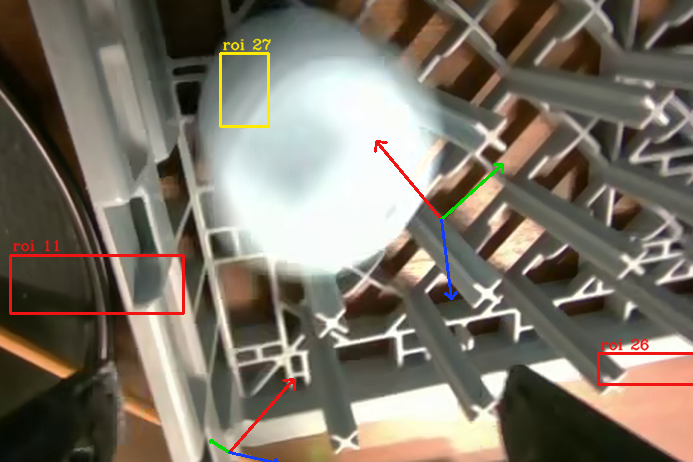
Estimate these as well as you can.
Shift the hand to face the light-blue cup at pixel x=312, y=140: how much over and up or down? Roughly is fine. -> right 0 cm, up 4 cm
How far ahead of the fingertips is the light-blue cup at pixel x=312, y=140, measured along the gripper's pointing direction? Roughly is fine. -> around 4 cm
